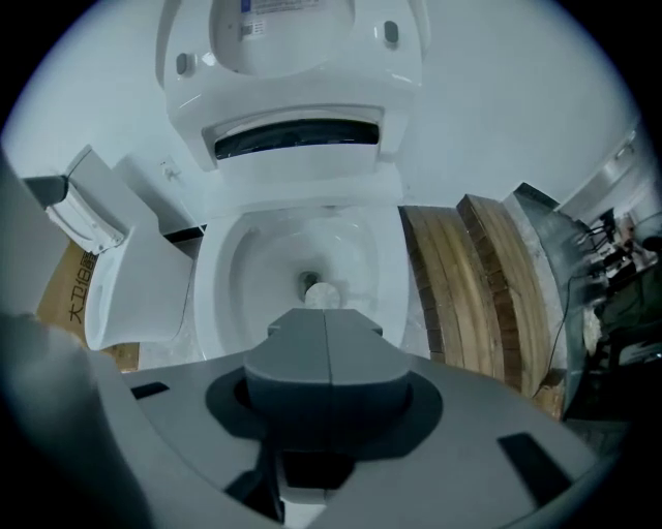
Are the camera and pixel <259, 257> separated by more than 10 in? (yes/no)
yes
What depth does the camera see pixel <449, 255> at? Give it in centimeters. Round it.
Pixel <449, 255> lies at roughly 58 cm from the camera.
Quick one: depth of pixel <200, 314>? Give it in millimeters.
Relative to the camera, pixel <200, 314> sits at a depth of 214 mm.
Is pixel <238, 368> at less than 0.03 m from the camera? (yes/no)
no
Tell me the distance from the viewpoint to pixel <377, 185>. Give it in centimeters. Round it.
The z-distance from the camera to pixel <377, 185> is 27 cm.
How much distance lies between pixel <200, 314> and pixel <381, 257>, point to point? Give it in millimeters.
In the real scene, pixel <200, 314> and pixel <381, 257> are separated by 319 mm, point to point.
